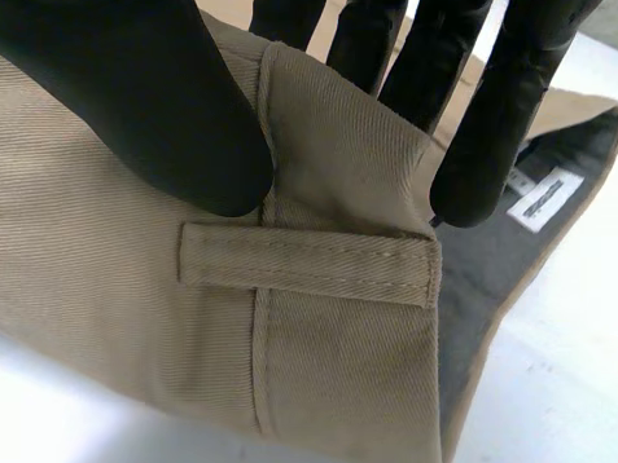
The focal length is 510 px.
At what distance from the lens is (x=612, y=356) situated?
202 mm

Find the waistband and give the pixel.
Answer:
(324, 347)

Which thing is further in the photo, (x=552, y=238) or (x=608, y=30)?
(x=608, y=30)

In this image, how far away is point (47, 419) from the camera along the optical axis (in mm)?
139

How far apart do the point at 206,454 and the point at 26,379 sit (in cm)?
5.6

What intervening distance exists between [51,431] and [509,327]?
16.1cm

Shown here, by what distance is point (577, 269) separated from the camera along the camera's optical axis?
237 mm

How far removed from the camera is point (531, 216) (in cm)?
25.0

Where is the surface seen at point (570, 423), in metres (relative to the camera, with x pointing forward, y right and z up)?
(0.174, 0.089, -0.065)

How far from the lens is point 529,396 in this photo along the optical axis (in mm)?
178

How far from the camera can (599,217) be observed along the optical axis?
27.5 cm

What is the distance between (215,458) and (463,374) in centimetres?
8.8

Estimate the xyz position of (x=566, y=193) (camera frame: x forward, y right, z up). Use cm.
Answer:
(26.8, 13.6, 2.0)

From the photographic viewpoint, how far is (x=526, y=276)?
0.222 meters

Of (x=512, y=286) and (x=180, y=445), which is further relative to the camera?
(x=512, y=286)

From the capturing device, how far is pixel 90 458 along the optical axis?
135 millimetres

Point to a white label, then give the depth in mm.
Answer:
(540, 201), 260 mm

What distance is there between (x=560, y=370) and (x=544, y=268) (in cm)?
5.6

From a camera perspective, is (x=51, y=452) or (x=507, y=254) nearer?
(x=51, y=452)
